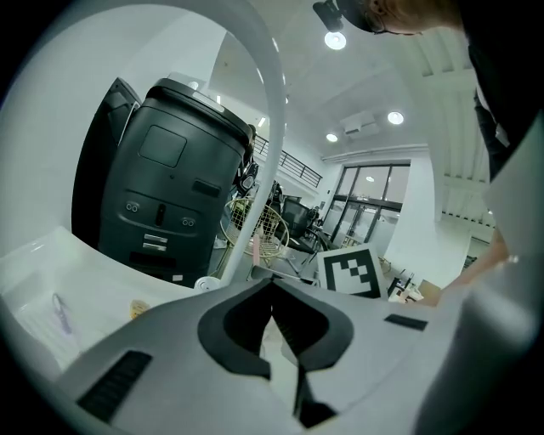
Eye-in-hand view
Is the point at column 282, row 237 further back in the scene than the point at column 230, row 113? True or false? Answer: true
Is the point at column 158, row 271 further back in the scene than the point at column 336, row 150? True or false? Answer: false
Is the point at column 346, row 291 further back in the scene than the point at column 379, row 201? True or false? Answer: false
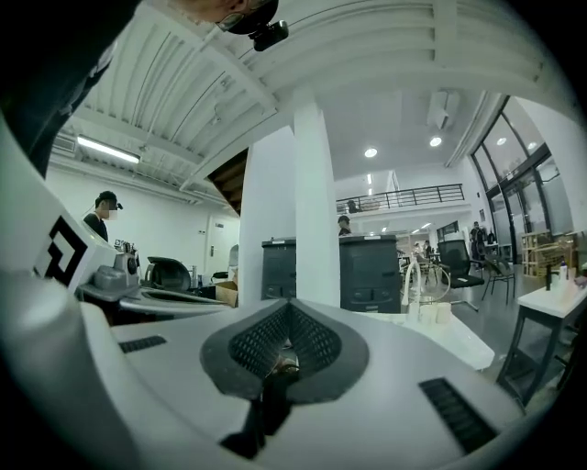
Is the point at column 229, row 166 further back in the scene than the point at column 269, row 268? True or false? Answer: true
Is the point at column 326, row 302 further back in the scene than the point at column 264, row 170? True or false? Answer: false
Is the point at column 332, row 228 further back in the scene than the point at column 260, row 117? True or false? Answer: false
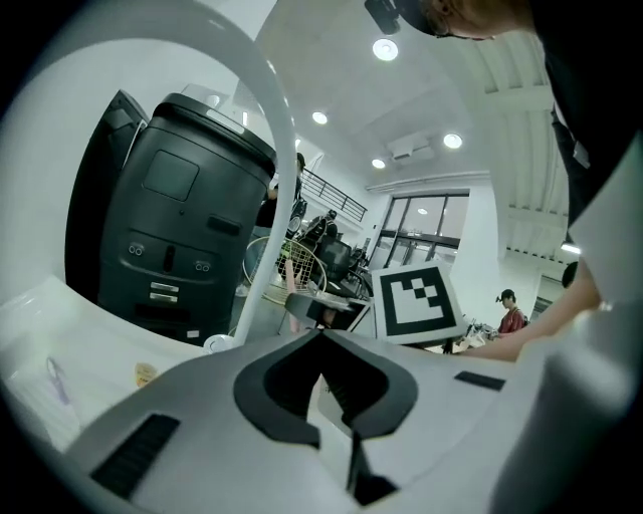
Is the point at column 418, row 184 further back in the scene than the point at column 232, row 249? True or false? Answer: true
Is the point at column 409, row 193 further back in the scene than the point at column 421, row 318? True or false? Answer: true
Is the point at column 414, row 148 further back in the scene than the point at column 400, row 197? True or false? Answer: false
